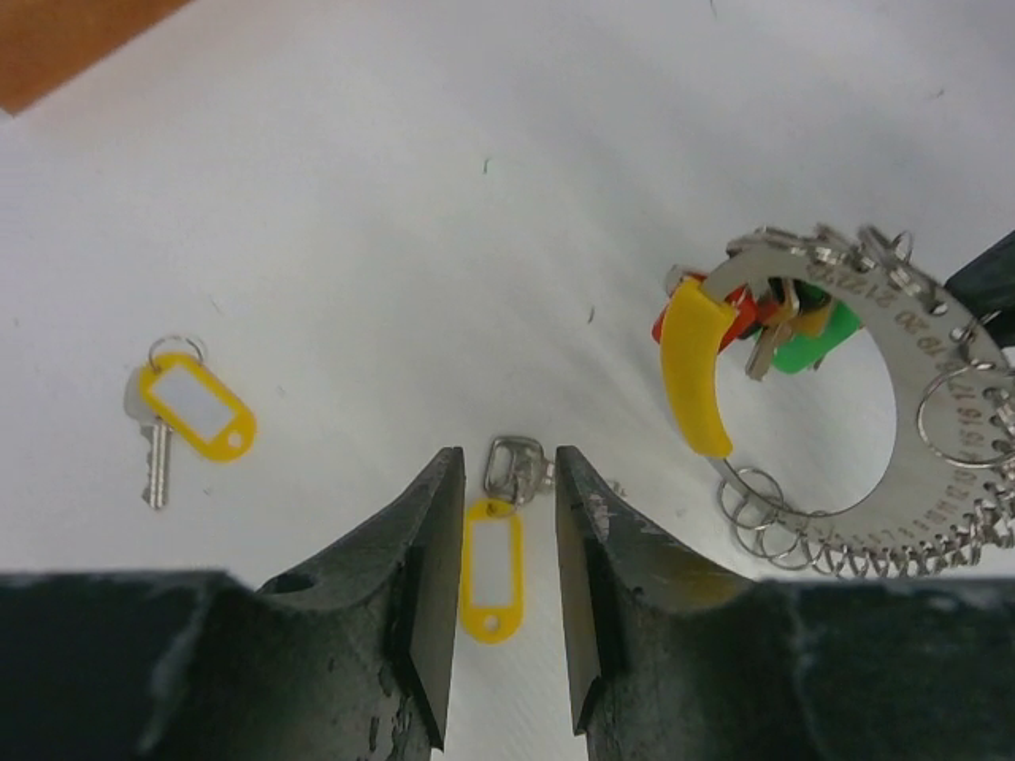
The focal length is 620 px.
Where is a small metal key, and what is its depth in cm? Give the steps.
Location: (156, 432)
Edges: (137, 369), (165, 504)
Size in the image = sqrt((165 - 137)^2 + (504 - 369)^2) = 138 px
Real size ≈ 5.1 cm
Depth = focal length * real size / size in the image = 620 * 5.1 / 138 = 22.9 cm
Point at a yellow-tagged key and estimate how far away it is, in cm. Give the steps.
Location: (184, 395)
Edges: (150, 361), (246, 451)
Size in the image = sqrt((246 - 150)^2 + (451 - 361)^2) = 132 px
Real size ≈ 4.9 cm
Depth = focal length * real size / size in the image = 620 * 4.9 / 132 = 23.0 cm
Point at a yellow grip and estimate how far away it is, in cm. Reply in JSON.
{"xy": [695, 324], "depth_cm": 18.0}
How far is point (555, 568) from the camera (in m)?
0.219
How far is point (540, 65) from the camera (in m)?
0.270
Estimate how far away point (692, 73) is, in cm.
27.4
